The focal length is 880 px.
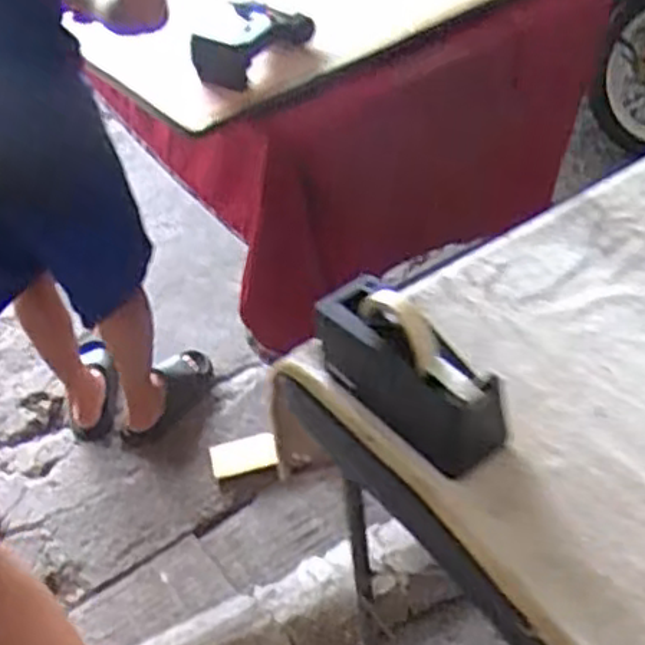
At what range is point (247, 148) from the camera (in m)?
1.50

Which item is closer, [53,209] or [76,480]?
[53,209]

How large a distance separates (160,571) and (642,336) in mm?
1012

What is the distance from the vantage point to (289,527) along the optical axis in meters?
1.64

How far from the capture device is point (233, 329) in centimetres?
206.5

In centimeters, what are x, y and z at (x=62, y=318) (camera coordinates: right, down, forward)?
(-48.5, -0.8, 162.3)

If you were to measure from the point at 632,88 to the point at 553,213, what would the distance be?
155.0 cm

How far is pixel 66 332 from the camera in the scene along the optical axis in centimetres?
162.6

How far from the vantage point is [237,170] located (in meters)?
1.55

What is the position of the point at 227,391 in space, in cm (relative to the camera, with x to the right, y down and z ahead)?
(-20.7, 15.1, 190.7)

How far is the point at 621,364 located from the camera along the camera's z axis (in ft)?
2.98

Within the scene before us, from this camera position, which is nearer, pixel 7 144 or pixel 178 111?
pixel 7 144

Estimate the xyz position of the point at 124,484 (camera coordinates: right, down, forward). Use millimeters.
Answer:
(-396, 324, 1736)

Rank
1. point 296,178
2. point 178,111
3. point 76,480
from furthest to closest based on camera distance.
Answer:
point 76,480 > point 296,178 > point 178,111

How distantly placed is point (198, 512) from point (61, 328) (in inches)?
17.17

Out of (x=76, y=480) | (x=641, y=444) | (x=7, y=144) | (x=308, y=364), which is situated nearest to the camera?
(x=641, y=444)

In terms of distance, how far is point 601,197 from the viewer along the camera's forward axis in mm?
1102

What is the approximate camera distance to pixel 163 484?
1733 millimetres

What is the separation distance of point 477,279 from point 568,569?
1.227 feet

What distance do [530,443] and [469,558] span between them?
140 millimetres

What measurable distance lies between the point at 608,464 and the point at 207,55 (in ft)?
3.01

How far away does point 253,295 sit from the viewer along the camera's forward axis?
164.0 cm

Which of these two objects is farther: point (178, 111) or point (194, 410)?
point (194, 410)
